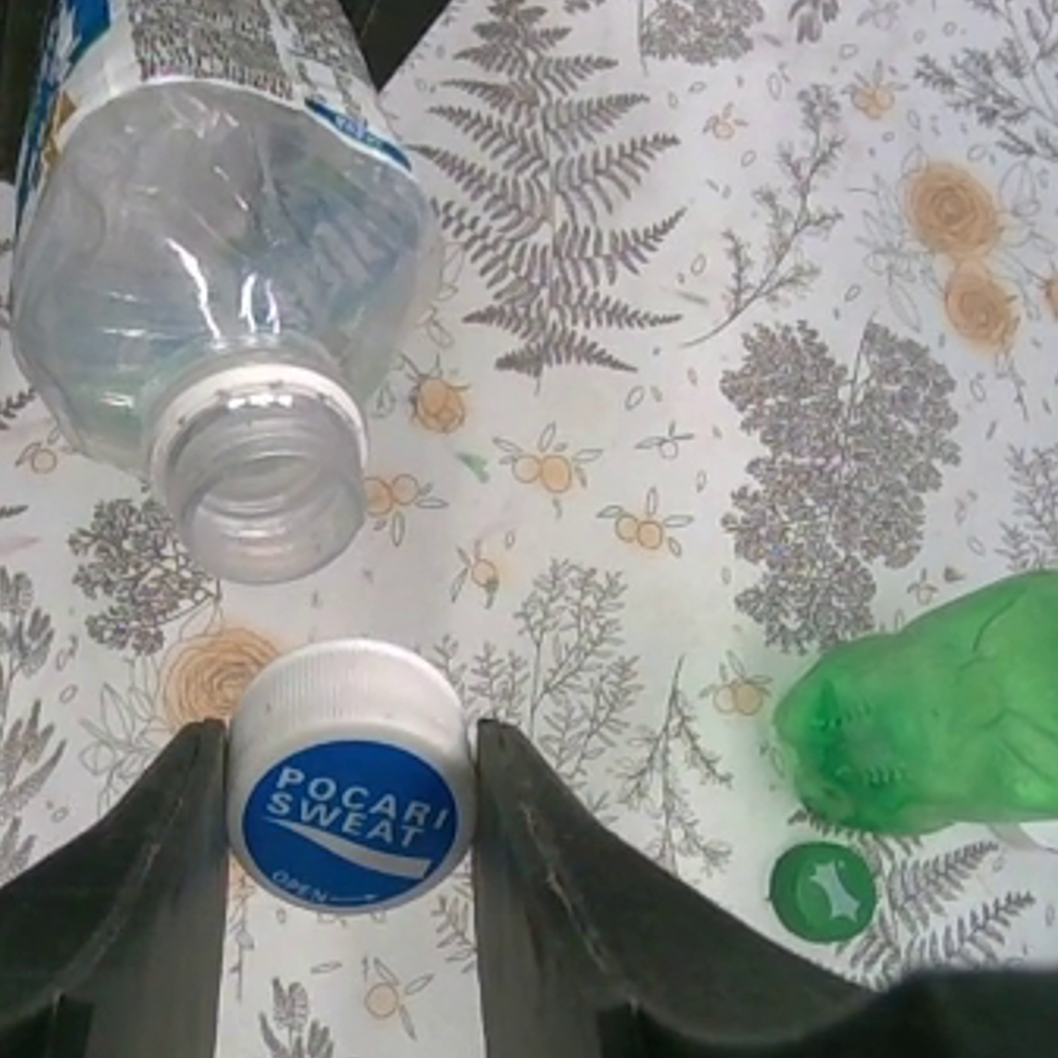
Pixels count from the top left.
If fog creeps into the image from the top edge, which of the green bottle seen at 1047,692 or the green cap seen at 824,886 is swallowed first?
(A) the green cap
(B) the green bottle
(B) the green bottle

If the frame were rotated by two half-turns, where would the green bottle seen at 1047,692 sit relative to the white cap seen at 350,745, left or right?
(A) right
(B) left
(A) right

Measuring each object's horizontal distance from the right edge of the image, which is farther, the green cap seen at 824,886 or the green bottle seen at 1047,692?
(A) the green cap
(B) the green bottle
(A) the green cap

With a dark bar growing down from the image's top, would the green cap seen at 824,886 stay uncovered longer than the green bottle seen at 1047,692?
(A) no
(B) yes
(B) yes

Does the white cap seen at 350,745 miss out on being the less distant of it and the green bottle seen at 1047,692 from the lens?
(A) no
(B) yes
(A) no

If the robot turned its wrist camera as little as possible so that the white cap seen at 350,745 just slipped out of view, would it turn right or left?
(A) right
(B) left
(A) right

